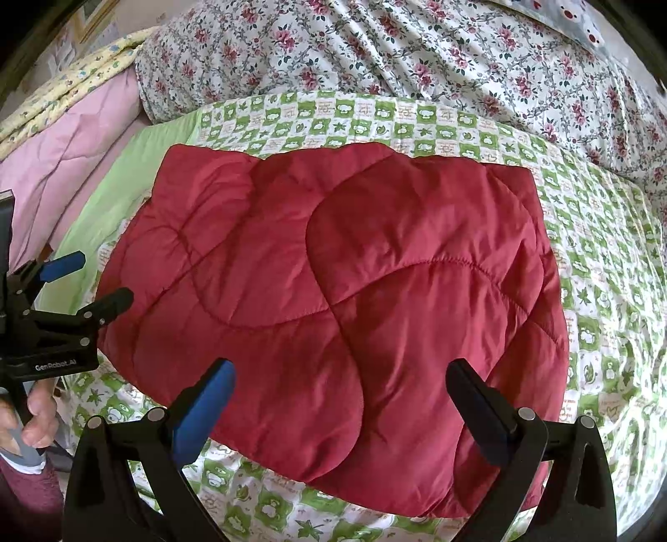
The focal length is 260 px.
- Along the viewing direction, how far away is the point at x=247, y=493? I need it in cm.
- 18.0 centimetres
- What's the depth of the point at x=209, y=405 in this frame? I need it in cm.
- 7.9 centimetres
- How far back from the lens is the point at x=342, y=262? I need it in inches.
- 6.5 inches
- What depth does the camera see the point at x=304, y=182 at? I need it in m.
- 0.217 metres
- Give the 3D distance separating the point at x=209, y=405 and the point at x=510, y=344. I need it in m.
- 0.175 metres
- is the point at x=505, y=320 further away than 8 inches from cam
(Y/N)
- N
